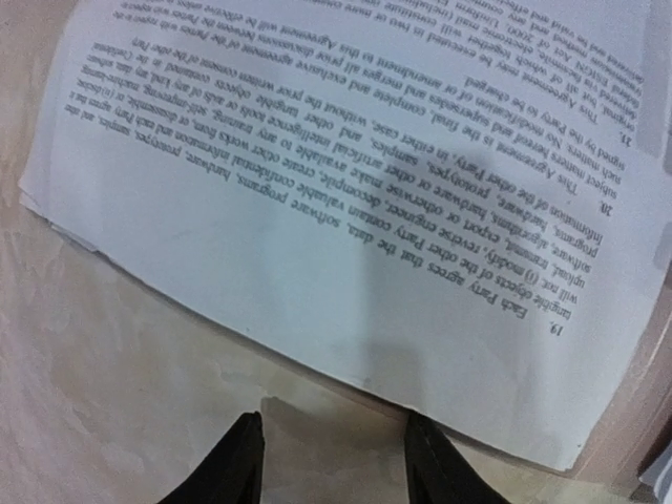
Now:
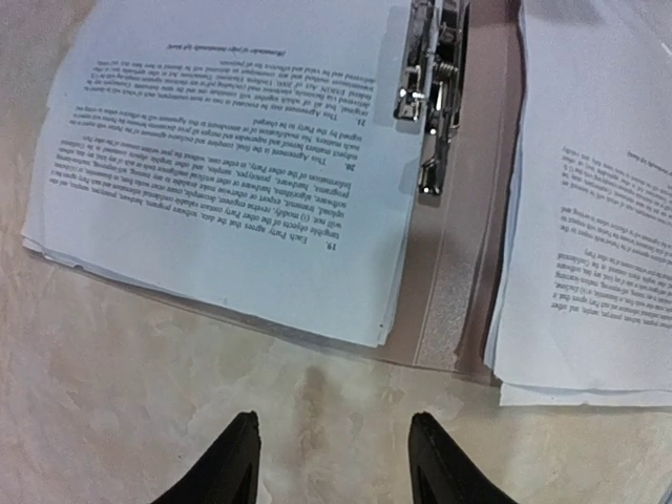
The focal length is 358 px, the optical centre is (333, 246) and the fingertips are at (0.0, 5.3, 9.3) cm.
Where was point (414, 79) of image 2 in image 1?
out of view
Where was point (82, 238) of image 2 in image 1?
[110, 218]
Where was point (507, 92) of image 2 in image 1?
out of view
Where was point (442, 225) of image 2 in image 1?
out of view
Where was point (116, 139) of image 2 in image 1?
[192, 51]
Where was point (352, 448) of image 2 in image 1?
out of view
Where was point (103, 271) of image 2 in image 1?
[136, 274]
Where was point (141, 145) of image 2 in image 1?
[239, 70]
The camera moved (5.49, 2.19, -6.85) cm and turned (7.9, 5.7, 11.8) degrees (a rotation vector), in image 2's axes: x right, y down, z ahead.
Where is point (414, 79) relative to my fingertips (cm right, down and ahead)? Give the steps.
In image 1: out of view, so can't triangulate
Estimated depth ≈ 14.6 cm
Right of the camera ≈ 3.6 cm
Down from the camera ≈ -7.5 cm
From the fingertips = (right, down, depth) − fingertips = (3.6, -7.5, 14.6) − (0.0, 5.3, 9.3) = (3.6, -12.8, 5.3) cm
Would the fingertips close on that exact spot? no
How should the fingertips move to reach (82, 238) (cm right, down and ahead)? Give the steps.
In image 1: (110, 218)
Lens distortion: significant, but it mostly cancels in the depth
Without the rotation = (110, 218) rotated by (-7.9, -5.7, -11.8) degrees = (59, 321)
Disparity in y = 321 − 238 = 83 px
Pixels from centre = 321 − 246 = 75 px
Depth = (focal length × move down − pixels from centre × move ahead) / disparity = (358 × 2.19 − 75 × (-6.85)) / 83 = (784.02 − (-513.75)) / 83 = 1297.77 / 83 = 15.6 cm
Right of the camera ≈ -13.1 cm
Down from the camera ≈ -0.4 cm
From the fingertips = (right, down, depth) − fingertips = (-13.1, -0.4, 15.6) − (0.0, 5.3, 9.3) = (-13.1, -5.7, 6.3) cm
Would the fingertips close on that exact spot? no
